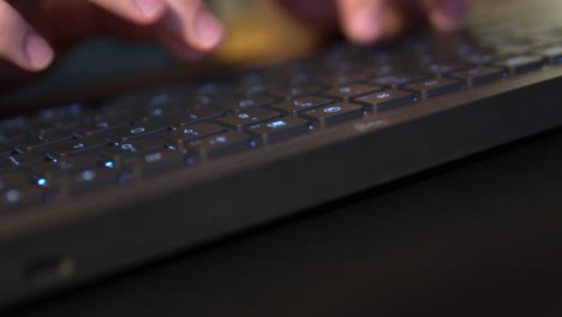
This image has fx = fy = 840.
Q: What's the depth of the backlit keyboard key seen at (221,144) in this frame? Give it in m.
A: Maybe 0.203 metres.
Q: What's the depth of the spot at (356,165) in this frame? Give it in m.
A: Maybe 0.200 metres.
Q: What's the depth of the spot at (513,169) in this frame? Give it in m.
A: Maybe 0.221 metres.
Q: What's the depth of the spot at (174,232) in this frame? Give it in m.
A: Maybe 0.184 metres.
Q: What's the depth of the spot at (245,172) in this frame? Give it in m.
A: Maybe 0.190 metres.
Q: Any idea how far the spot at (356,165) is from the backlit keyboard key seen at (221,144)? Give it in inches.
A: Somewhere around 1.3 inches.
